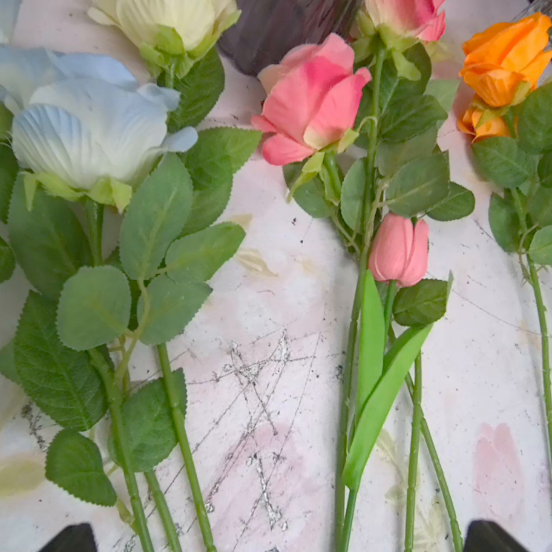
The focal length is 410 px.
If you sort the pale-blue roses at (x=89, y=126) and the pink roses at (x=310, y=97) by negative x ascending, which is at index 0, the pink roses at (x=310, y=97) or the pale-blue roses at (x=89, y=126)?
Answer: the pink roses
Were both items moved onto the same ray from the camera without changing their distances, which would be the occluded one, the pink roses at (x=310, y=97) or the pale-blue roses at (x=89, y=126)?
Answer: the pink roses
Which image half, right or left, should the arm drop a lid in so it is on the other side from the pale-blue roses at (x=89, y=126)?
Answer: right
